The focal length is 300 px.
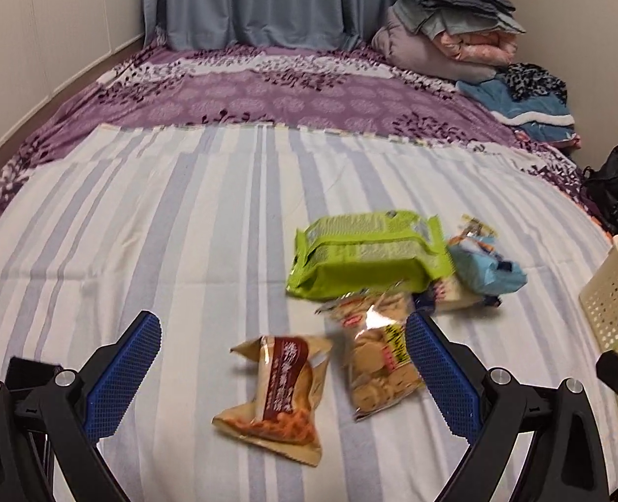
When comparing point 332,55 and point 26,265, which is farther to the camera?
point 332,55

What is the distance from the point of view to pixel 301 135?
0.63 m

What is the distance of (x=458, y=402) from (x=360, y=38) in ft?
5.22

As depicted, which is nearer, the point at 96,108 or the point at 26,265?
the point at 26,265

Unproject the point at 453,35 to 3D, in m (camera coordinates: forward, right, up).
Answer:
(0.943, 0.652, 0.897)

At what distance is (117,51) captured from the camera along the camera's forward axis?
2.709ft

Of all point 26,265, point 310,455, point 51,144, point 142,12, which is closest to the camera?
point 310,455

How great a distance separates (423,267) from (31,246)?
1.498 feet

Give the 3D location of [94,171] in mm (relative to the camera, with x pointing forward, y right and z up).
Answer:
(397, -353, 128)

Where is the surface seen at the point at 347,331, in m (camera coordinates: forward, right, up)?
(0.219, 0.029, -0.060)

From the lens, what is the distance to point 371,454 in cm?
19.2

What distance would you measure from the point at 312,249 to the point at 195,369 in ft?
0.49

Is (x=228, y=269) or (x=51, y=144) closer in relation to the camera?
(x=228, y=269)

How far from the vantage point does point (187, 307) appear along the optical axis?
0.854 ft

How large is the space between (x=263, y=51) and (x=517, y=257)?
125.3 centimetres

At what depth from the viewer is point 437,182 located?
45.5 cm

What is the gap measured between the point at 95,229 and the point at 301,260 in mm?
258

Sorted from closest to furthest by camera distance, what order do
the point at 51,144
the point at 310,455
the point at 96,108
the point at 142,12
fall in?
the point at 310,455, the point at 51,144, the point at 96,108, the point at 142,12

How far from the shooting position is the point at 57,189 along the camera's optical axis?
1.161 feet

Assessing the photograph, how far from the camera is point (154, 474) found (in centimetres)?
15.7

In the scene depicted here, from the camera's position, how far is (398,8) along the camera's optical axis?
1.07m

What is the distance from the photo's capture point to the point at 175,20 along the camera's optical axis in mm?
981

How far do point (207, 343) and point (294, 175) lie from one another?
271 millimetres
